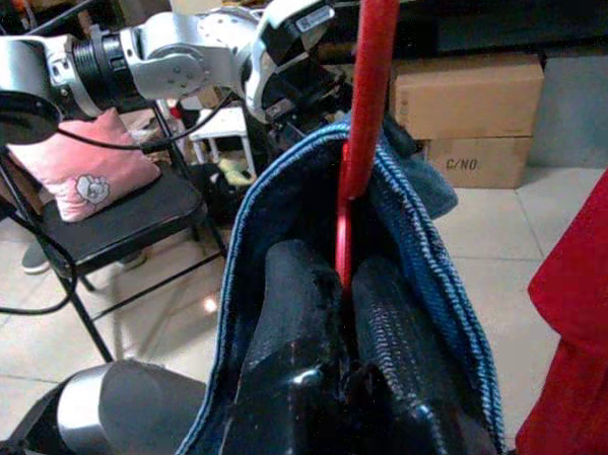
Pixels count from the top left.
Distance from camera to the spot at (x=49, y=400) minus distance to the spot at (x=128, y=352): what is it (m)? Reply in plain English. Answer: Depth difference is -0.783 m.
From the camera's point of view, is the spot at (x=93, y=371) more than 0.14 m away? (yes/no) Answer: Yes.
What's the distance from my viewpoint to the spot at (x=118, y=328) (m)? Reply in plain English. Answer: The depth is 1.187 m.
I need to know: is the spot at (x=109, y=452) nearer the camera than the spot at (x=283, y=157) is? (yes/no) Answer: No.
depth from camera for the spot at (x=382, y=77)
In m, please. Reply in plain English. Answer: Around 0.066 m.
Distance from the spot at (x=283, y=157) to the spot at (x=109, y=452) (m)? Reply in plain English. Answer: I get 0.320 m.
